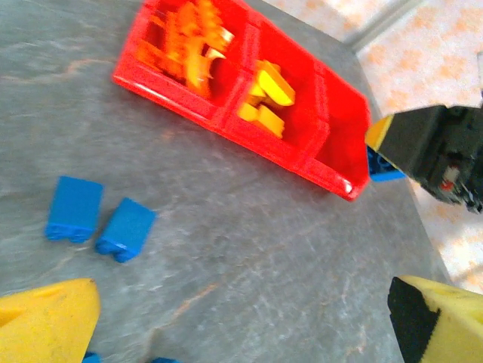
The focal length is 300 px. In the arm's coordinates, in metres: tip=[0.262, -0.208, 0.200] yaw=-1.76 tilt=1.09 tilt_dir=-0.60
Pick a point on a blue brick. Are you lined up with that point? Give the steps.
Blue brick: at (76, 203)
Going straight down, the gripper lands at: (96, 322)
Offset right in the picture ≈ -0.038 m
Offset up in the picture ≈ 0.078 m
Picture right, in the arm's axes = (cos(yaw), sin(yaw)) = (cos(-1.76), sin(-1.76)) = (-0.188, -0.982)
Picture up, in the arm's axes = (-sin(yaw), cos(yaw)) = (0.982, -0.188)
Move = offset right × picture right + offset up × picture up = -0.038 × (-0.188, -0.982) + 0.078 × (0.982, -0.188) = (0.084, 0.023) m
New position = tip + move = (0.262, -0.208) + (0.084, 0.023) = (0.346, -0.185) m
Distance to move = √(0.084² + 0.023²) = 0.087 m
Lined up (within 0.02 m)? 0.087 ≥ 0.02, so no
